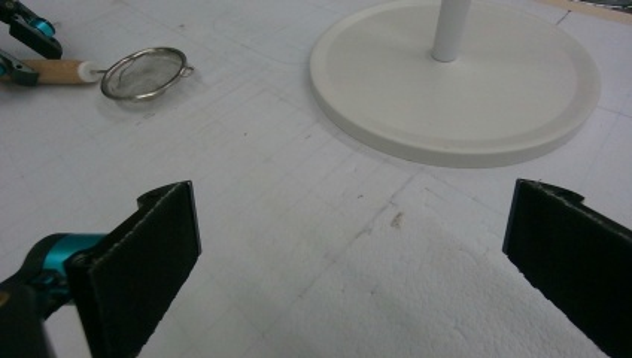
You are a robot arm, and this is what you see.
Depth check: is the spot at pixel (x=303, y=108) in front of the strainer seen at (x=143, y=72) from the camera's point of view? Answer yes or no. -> Yes
